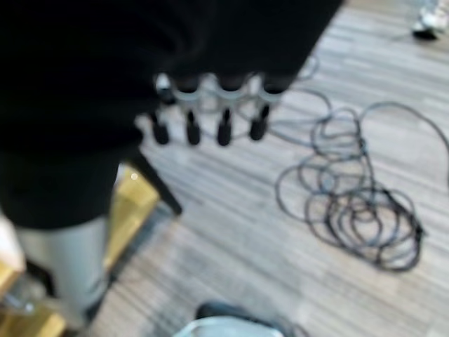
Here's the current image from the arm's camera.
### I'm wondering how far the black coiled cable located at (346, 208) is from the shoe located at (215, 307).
about 0.413 meters

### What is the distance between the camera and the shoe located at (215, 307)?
about 0.509 meters

